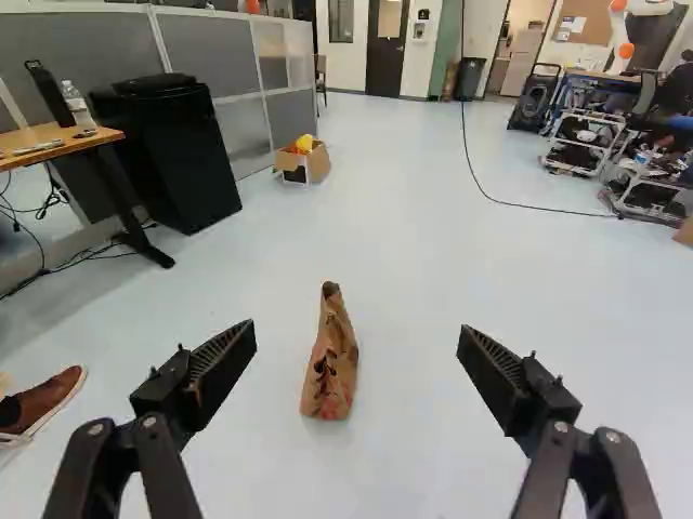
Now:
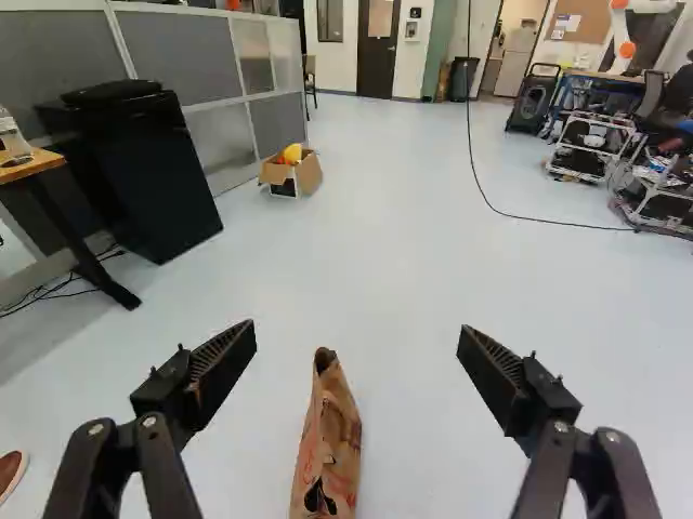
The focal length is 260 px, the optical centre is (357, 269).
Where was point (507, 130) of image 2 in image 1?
[509, 127]
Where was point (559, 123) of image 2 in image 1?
[558, 121]
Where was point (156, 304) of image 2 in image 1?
[185, 268]
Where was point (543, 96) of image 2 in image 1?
[544, 95]
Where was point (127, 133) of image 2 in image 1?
[168, 118]
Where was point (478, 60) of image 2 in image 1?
[484, 60]
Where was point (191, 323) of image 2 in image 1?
[217, 281]
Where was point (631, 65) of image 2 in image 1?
[631, 65]
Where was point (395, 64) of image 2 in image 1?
[403, 64]
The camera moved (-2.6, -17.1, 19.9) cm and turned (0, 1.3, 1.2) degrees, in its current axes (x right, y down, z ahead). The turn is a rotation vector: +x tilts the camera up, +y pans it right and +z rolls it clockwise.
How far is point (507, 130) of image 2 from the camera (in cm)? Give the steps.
In image 1: (509, 127)
Lens distortion: small
With the camera's turn undone = (509, 127) rotated by (0, -1.3, -1.2) degrees = (498, 126)
Parallax in x = 498 − 507 = -9 px, too small to triangulate
Depth ≈ 417.8 cm
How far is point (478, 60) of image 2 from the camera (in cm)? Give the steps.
In image 1: (484, 60)
Lens distortion: small
With the camera's turn undone = (484, 60) rotated by (0, -1.3, -1.2) degrees = (472, 60)
Parallax in x = 472 − 478 = -6 px, too small to triangulate
Depth ≈ 621.0 cm
